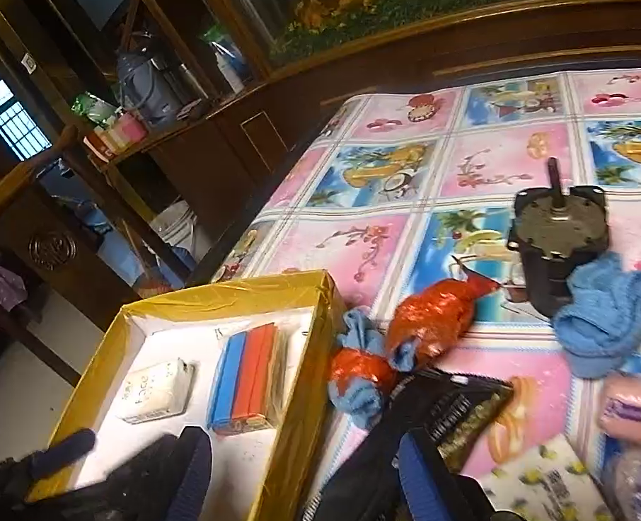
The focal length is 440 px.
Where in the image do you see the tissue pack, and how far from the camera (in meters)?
(155, 393), 0.330 meters

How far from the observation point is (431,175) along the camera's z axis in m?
0.439

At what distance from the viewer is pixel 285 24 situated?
54.87 inches

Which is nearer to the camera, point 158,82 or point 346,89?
point 346,89

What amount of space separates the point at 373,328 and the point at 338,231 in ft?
0.552

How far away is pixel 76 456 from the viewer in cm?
24.8

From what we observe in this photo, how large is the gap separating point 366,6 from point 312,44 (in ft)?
0.799

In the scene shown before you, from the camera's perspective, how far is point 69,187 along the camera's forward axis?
141.26 inches

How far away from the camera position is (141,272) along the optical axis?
2653 millimetres

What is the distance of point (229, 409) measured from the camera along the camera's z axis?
0.279 m

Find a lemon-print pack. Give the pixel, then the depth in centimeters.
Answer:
(544,485), 15.3 centimeters

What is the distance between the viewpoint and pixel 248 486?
249 mm

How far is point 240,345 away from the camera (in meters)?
0.327

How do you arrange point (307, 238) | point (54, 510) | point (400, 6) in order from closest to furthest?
point (54, 510) < point (307, 238) < point (400, 6)

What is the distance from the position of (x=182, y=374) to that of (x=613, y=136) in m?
0.467

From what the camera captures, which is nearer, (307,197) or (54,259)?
(307,197)

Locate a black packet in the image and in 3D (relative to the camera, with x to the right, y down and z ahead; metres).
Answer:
[381,493], at (0.030, 0.109, 0.183)

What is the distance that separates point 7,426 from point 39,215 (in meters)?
2.270

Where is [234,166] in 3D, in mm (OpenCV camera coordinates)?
(-327, -368, 1636)

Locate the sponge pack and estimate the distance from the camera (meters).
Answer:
[247,376], 0.297 meters

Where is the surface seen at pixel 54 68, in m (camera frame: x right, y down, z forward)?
(-1.311, -1.031, 1.754)

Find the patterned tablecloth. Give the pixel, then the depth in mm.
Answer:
(494, 160), 410 mm
